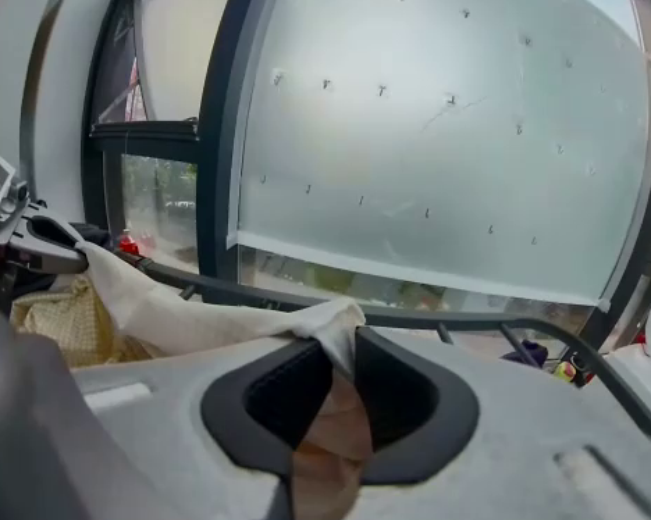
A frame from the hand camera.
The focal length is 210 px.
Query: Say the depth of the spot at pixel 202,118.
(A) 458 mm (B) 155 mm (C) 789 mm (D) 266 mm
Result: A
Query: Less than 1000 mm from the camera: is that where the spot at pixel 181,202 is?
(A) No (B) Yes
Result: B
Query: Figure out the depth difference between the spot at pixel 169,141 and the closer spot at pixel 406,63
(A) 161 mm (B) 77 mm
Result: A
